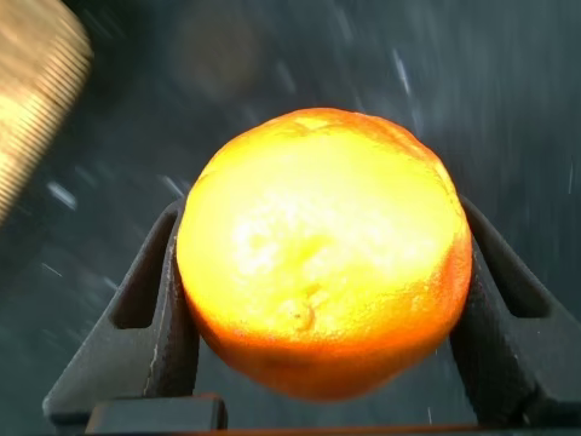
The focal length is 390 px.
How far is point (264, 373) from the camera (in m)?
0.084
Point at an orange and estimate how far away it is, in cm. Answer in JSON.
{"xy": [324, 234], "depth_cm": 7.4}
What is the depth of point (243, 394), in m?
0.193
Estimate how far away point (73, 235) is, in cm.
19.2
